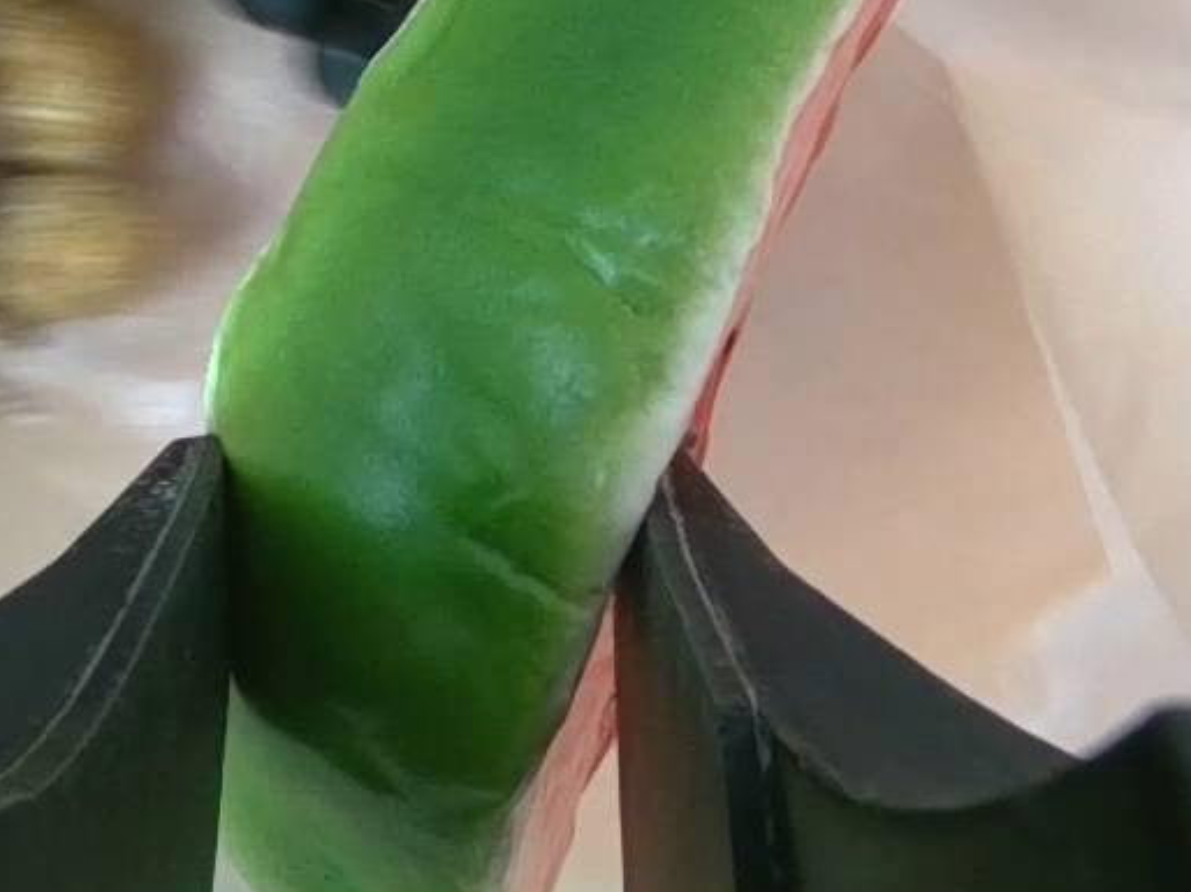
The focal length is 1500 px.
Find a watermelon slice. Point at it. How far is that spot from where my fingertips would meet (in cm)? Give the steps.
Where the fingertips would meet: at (409, 475), depth ≈ 14.9 cm
Watermelon slice: at (483, 316), depth ≈ 11.6 cm
Forward = object depth − fingertip depth = 11.6 − 14.9 = -3.3 cm
Right of the fingertips ≈ 0.6 cm
Down from the fingertips ≈ -1.6 cm
Straight-line distance = √(forward² + right² + down²) = √((-3.3)² + 0.6² + (-1.6)²) = 3.7 cm
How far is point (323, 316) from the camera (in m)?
0.12
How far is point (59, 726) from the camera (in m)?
0.08
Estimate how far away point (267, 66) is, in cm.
24.9
